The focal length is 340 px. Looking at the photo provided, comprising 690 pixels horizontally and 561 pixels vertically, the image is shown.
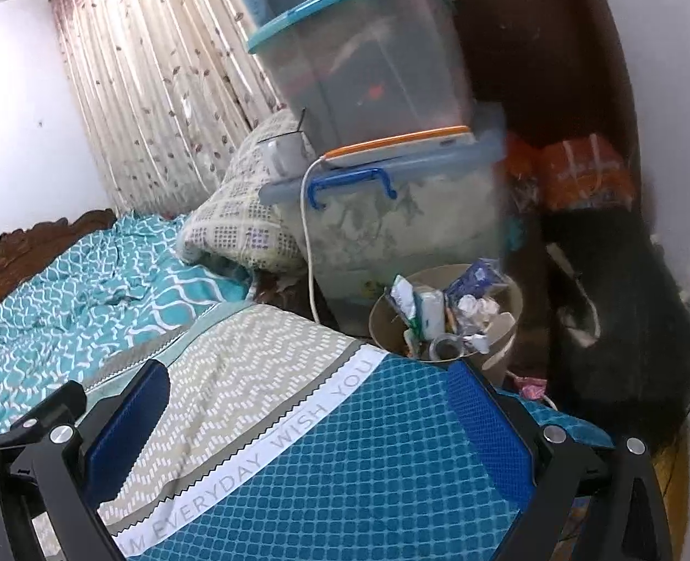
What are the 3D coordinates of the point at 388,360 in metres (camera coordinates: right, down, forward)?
(0.050, 0.089, 0.374)

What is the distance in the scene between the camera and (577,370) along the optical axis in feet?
1.659

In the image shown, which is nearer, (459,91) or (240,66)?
(459,91)

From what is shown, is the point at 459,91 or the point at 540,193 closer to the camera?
the point at 459,91

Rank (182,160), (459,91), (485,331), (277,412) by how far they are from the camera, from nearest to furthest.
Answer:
1. (277,412)
2. (485,331)
3. (459,91)
4. (182,160)

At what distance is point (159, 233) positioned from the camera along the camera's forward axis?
5.658ft

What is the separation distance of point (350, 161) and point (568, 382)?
0.544m

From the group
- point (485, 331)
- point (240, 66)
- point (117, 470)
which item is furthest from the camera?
point (240, 66)

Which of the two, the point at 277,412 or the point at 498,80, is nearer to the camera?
the point at 277,412

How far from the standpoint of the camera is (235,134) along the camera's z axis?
1.381 metres

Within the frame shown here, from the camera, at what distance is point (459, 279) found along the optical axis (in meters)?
0.486

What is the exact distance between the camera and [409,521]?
0.684ft

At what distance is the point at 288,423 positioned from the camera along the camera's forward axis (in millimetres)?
342

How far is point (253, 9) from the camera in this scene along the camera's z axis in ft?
1.790

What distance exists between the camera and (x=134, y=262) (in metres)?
1.419

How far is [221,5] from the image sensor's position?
3.314 ft

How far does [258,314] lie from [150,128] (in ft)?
5.337

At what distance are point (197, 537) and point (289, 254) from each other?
604 millimetres

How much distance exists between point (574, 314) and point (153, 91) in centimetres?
201.1

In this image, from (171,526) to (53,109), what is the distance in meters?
2.820

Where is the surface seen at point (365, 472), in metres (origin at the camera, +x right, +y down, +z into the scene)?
(0.021, 0.167, 0.262)

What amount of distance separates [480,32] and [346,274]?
113.5 cm

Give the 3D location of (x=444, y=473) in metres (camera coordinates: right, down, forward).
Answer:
(0.085, 0.156, 0.237)
